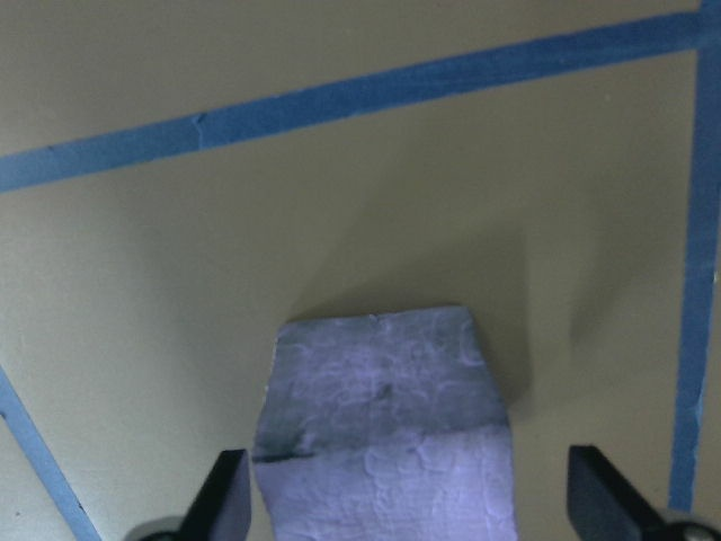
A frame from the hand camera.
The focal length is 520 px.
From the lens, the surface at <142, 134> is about 6 inches away.
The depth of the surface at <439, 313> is 7 inches.
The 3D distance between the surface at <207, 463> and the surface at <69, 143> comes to 5 inches.
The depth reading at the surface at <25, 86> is 6 inches.
